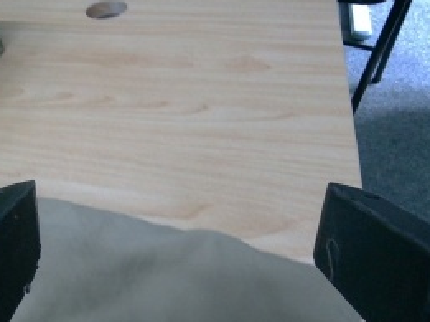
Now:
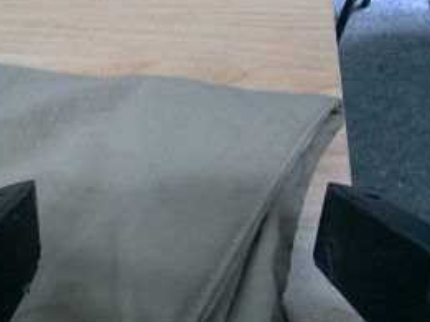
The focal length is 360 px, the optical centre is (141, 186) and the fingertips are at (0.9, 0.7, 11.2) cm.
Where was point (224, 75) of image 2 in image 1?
[270, 223]
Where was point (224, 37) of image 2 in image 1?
[268, 183]
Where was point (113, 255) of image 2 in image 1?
out of view
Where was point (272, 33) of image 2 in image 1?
[309, 184]
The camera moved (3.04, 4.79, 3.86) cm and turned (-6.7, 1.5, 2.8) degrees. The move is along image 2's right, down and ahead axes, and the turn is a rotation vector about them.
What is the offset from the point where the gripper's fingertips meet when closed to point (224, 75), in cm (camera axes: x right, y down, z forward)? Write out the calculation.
Same point in image 1: (270, 223)
Lens distortion: small
Without the rotation = (270, 223) rotated by (6.7, -1.5, -2.8) degrees = (260, 175)
Shift in y = 175 − 75 = 100 px
Pixels from centre = 175 − 186 = -11 px
Depth = (focal length × move down − pixels from centre × move ahead) / shift = (360 × 4.79 − (-11) × 3.86) / 100 = (1724.4 − (-42.46)) / 100 = 1766.86 / 100 = 17.7 cm
Right of the camera = (x − centre x) × depth / focal length = (224 − 141) × 17.7 / 360 = 4.1 cm
Down from the camera = (y − centre y) × depth / focal length = (75 − 186) × 17.7 / 360 = -5.5 cm
Offset = (right, down, depth) − fingertips = (4.1, -5.5, 17.7) − (0.9, 0.7, 11.2) = (3.2, -6.2, 6.5) cm
Would the fingertips close on that exact spot? no
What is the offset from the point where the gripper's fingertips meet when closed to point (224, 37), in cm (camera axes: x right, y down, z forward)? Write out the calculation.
Same point in image 1: (268, 183)
Lens distortion: small
Without the rotation = (268, 183) rotated by (6.7, -1.5, -2.8) degrees = (257, 135)
Shift in y = 135 − 37 = 98 px
Pixels from centre = 135 − 186 = -51 px
Depth = (focal length × move down − pixels from centre × move ahead) / shift = (360 × 4.79 − (-51) × 3.86) / 98 = (1724.4 − (-196.86)) / 98 = 1921.26 / 98 = 19.6 cm
Right of the camera = (x − centre x) × depth / focal length = (224 − 141) × 19.6 / 360 = 4.5 cm
Down from the camera = (y − centre y) × depth / focal length = (37 − 186) × 19.6 / 360 = -8.1 cm
Offset = (right, down, depth) − fingertips = (4.5, -8.1, 19.6) − (0.9, 0.7, 11.2) = (3.6, -8.8, 8.4) cm
Would the fingertips close on that exact spot? no
